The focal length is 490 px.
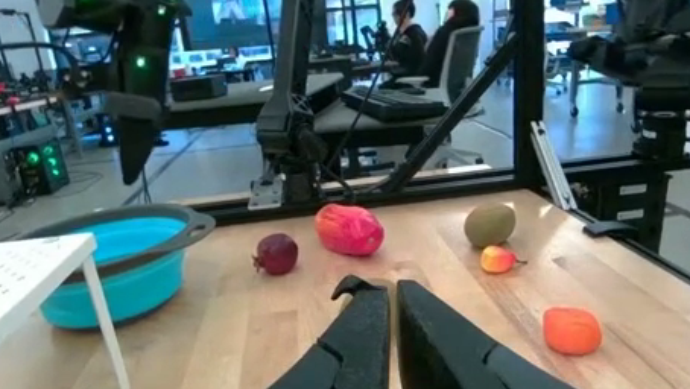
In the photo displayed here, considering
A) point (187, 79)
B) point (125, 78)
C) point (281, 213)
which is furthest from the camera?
point (187, 79)

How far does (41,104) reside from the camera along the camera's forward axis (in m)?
4.93

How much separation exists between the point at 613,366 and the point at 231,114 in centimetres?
99.6

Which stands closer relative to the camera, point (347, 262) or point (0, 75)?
point (347, 262)

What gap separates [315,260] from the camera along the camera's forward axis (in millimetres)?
597

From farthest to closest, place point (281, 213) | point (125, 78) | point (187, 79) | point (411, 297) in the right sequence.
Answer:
1. point (187, 79)
2. point (281, 213)
3. point (125, 78)
4. point (411, 297)

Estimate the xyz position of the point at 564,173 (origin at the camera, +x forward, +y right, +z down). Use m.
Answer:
(0.784, 0.349, -0.032)

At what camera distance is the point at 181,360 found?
0.42m

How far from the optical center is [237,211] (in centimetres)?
75.6

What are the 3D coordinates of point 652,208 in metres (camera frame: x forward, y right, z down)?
(0.802, 0.503, 0.024)

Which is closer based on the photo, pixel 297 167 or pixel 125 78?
pixel 125 78

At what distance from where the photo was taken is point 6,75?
4.86 metres

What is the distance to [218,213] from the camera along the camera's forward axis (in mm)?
766

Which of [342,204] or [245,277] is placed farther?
[342,204]

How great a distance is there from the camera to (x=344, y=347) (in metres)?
0.07

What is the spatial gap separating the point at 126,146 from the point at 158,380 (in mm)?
250

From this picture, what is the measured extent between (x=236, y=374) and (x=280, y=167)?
0.48 metres

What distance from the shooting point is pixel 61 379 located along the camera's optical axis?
40.9cm

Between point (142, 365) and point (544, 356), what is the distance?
1.099 ft

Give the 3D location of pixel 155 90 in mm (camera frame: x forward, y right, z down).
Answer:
(541, -208, -114)

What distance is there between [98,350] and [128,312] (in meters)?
0.04

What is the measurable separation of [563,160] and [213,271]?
0.60 metres

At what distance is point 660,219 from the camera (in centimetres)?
80.6
